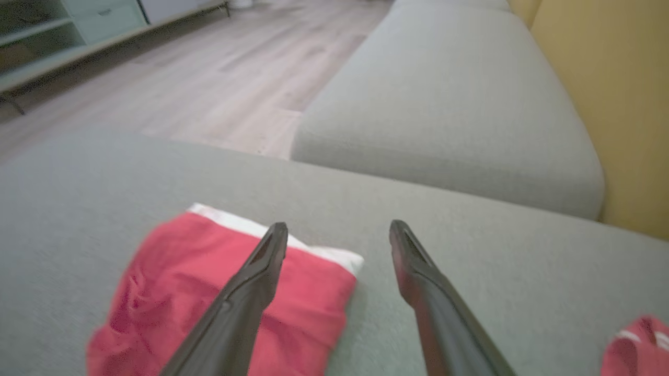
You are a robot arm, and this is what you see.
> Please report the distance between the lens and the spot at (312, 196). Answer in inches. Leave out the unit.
12.5
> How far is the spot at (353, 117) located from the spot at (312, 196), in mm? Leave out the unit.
239
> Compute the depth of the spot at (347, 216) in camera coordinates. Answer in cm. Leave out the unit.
29.1
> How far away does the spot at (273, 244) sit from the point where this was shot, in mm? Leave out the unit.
96
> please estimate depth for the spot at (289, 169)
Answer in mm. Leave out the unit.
362
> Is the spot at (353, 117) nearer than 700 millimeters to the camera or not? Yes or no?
Yes
